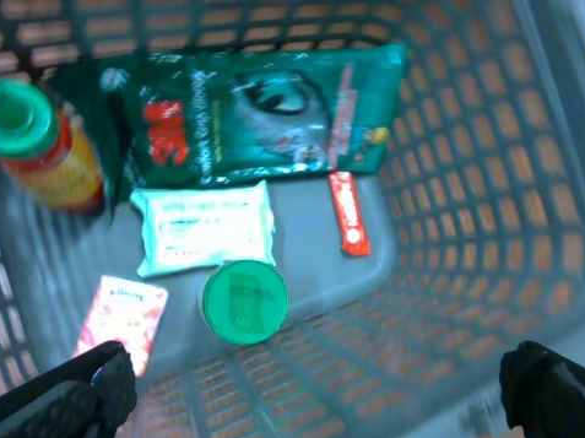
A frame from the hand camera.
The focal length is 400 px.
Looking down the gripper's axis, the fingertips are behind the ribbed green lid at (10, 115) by 0.130 metres.
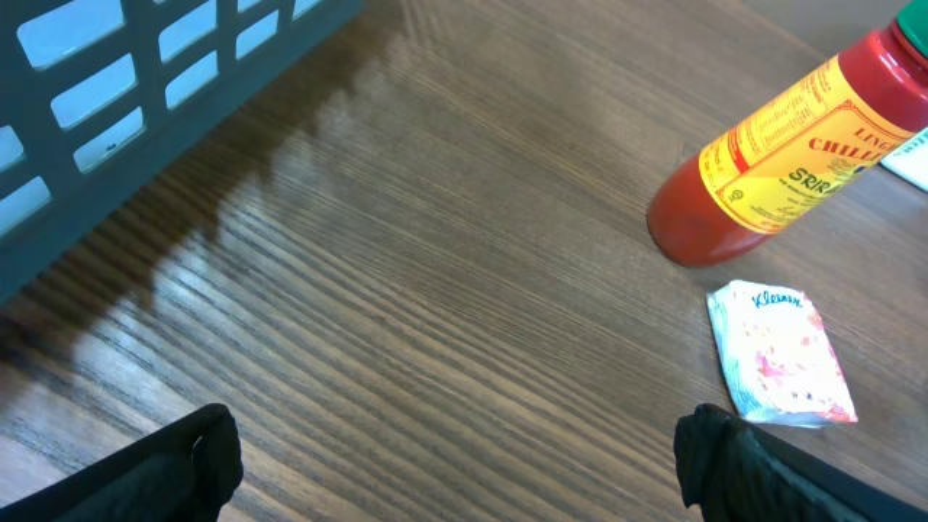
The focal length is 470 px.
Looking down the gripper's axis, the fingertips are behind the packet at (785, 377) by 0.115 metres.
